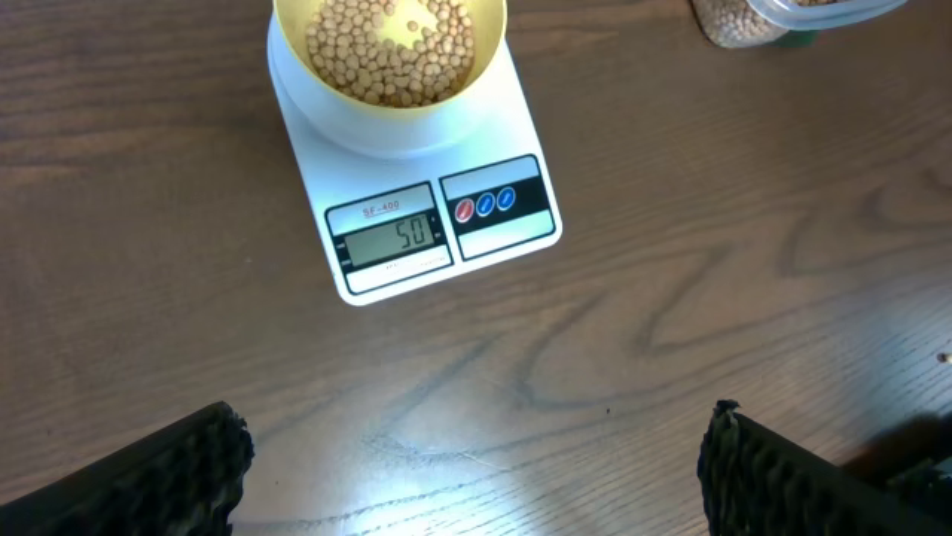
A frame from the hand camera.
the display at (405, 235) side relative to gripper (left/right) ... Left.
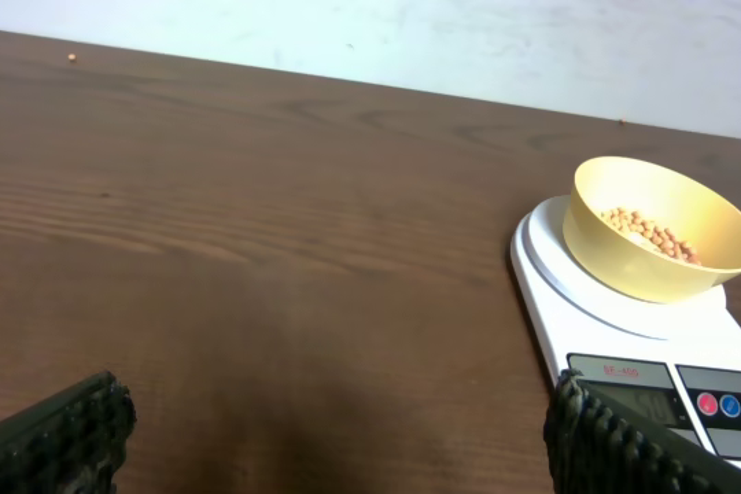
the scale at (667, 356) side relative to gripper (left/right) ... Right.
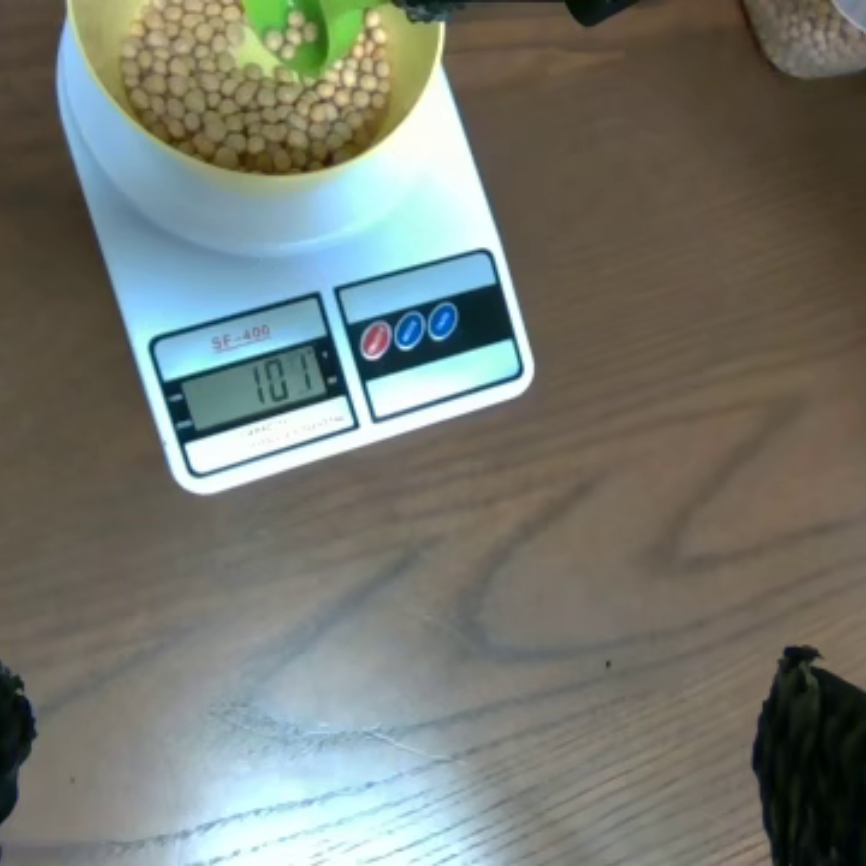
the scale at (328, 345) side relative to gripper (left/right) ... Left.
